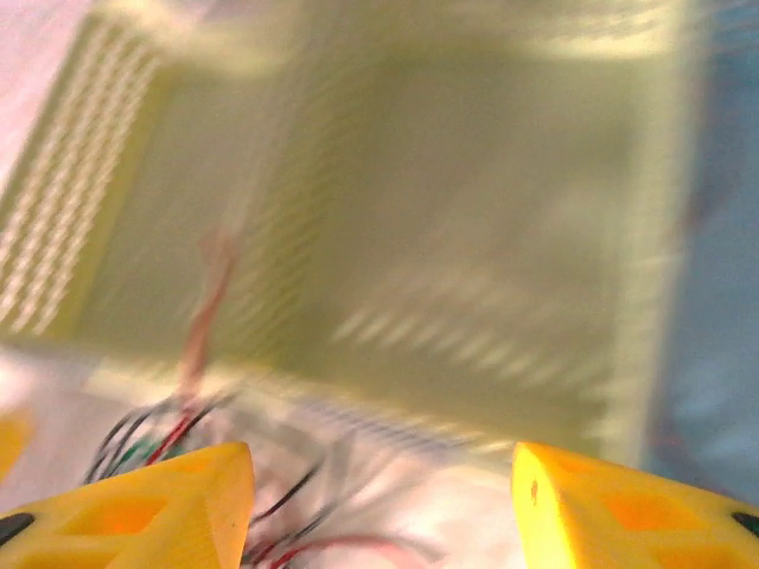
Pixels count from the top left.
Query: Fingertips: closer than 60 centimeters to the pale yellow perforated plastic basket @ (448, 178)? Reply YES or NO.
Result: YES
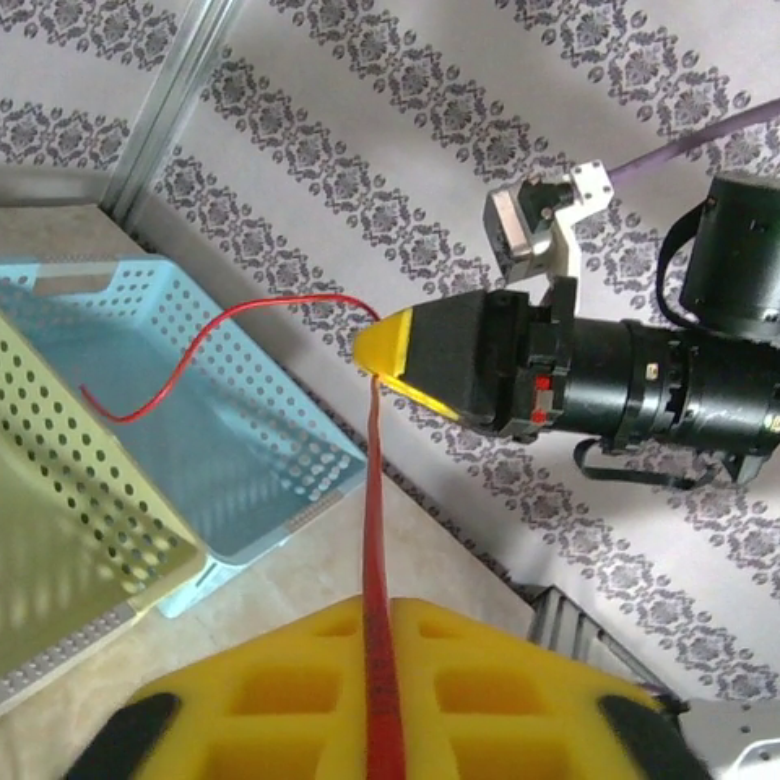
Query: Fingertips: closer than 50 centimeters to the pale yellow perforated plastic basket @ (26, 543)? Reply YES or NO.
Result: YES
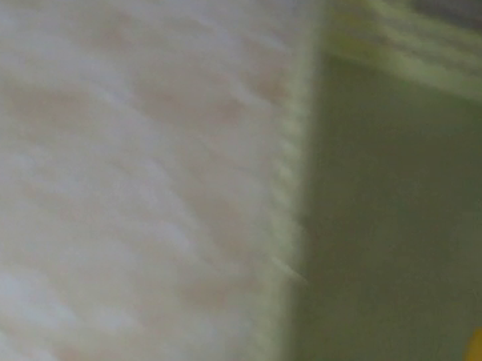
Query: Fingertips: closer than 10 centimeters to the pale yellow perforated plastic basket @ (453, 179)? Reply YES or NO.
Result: NO
